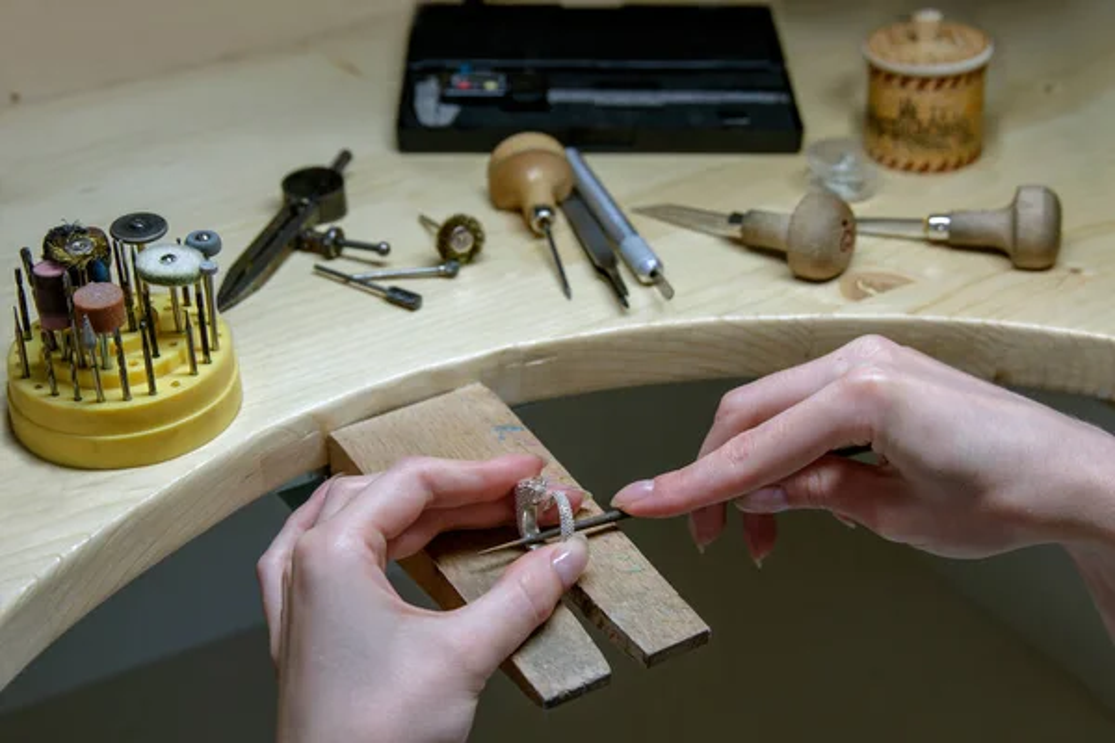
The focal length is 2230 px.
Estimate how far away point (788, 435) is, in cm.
101.6
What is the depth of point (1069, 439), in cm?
100.8
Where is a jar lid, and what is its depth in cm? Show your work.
Position in the image: (928, 47)
Opposite edges: (865, 45), (993, 47)
Apparent size = √((993 − 865)² + (47 − 45)²) = 128 px
Physical size ≈ 7.1 cm
Depth = focal length × physical size ÷ apparent size = 2230 × 7.1 ÷ 128 = 123.7 cm
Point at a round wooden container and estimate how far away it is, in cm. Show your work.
Position in the image: (926, 93)
Opposite edges: (918, 171), (933, 10)
Apparent size = √((933 − 918)² + (171 − 10)²) = 162 px
Physical size ≈ 9.1 cm
Depth = focal length × physical size ÷ apparent size = 2230 × 9.1 ÷ 162 = 125.3 cm
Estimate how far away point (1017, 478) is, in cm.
100.5
